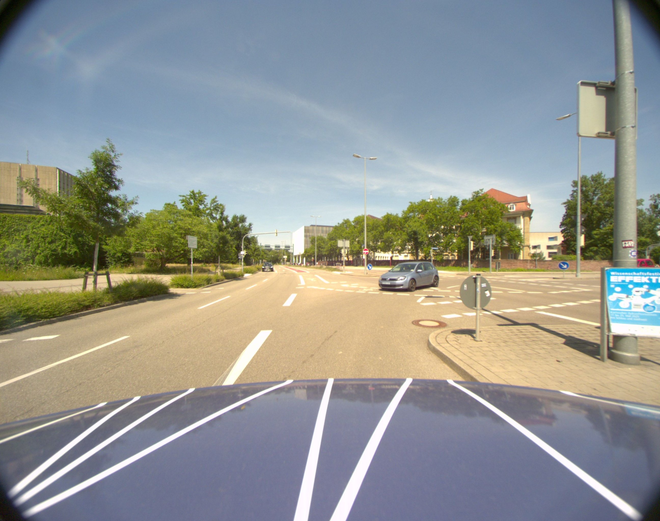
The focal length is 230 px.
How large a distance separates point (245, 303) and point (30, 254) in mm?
29081

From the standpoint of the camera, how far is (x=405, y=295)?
1095 cm

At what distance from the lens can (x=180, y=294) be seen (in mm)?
12661

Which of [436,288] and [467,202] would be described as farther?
[467,202]

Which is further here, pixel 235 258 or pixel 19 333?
pixel 235 258

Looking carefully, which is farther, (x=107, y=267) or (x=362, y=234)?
(x=362, y=234)

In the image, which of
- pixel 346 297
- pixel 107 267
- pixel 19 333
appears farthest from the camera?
pixel 107 267

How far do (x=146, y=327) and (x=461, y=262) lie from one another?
65331mm

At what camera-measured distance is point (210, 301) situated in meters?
10.4

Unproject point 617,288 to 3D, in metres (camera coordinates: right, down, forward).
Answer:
(3.66, 0.32, 2.96)

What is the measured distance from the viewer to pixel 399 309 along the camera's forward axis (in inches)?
313

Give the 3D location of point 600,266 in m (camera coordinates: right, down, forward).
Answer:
(55.52, 0.65, 47.84)

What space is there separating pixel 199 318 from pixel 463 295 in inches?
285

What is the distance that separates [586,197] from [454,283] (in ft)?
219

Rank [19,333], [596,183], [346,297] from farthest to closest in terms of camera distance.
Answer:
[596,183]
[346,297]
[19,333]

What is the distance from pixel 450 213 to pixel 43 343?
65.3 meters

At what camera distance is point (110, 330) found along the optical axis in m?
6.07

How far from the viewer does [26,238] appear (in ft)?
74.1

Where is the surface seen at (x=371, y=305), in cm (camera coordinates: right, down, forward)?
(147, 158, 856)

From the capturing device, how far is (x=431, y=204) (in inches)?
2360

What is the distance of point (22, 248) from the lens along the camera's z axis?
22.5 metres

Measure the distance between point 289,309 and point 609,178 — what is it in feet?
316

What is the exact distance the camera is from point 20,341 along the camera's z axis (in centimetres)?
536
